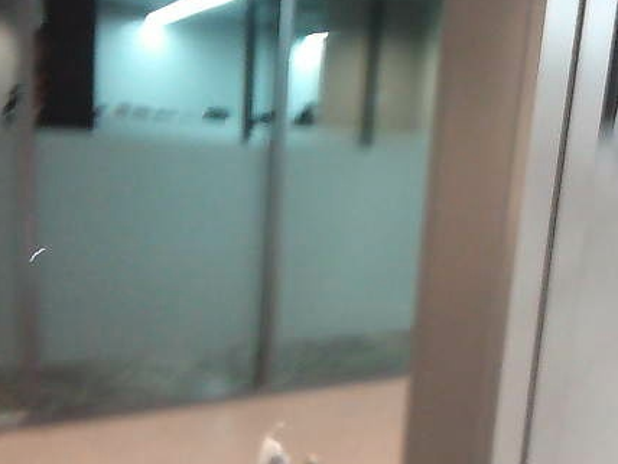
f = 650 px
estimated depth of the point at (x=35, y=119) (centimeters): 252
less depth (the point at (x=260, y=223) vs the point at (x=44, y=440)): point at (x=44, y=440)
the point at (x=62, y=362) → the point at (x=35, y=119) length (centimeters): 93
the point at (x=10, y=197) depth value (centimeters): 245
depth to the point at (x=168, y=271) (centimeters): 274
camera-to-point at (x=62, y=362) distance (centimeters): 263
